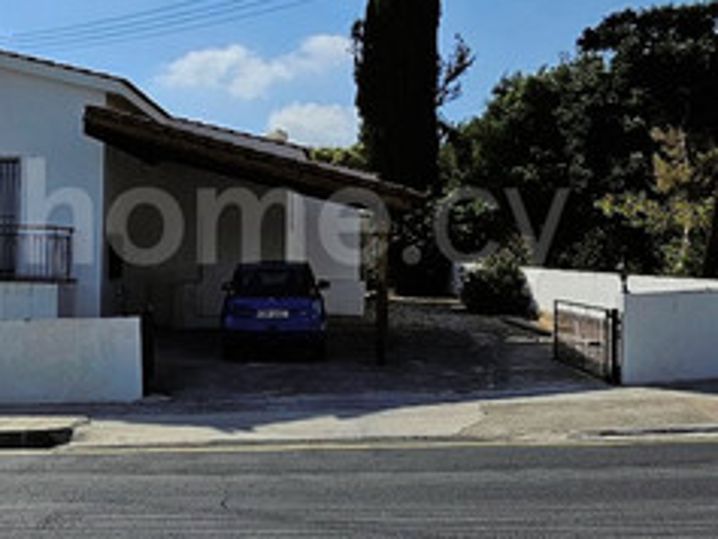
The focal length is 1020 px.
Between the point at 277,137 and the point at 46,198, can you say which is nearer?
the point at 46,198

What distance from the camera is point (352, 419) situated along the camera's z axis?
37.3ft

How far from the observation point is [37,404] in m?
12.7

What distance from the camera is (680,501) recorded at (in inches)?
292

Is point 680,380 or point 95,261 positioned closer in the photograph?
point 680,380

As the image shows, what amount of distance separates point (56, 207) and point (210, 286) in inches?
208

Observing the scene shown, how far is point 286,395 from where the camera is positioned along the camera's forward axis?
512 inches

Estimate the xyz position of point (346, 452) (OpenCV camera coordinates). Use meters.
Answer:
(-0.13, 1.72, 9.74)

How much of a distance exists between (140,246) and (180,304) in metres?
1.85

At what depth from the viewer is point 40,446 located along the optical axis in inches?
418

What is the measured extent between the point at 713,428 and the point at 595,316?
12.6 feet

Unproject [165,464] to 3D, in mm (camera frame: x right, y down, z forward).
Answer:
(-1775, 1769, 9273)

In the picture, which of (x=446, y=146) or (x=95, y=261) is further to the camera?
(x=446, y=146)

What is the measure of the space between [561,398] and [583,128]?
20072mm

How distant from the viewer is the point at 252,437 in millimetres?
10576

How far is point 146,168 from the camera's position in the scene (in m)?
19.6

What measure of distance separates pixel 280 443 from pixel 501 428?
2.33 meters

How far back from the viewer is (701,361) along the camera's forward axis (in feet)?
45.2

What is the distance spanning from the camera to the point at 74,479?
28.2 feet

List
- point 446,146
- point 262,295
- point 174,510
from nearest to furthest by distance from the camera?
1. point 174,510
2. point 262,295
3. point 446,146

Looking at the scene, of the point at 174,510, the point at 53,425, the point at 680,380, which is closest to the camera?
the point at 174,510

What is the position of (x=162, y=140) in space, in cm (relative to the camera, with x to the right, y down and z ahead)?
(-298, -194, 1513)

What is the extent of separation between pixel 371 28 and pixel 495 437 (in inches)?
986
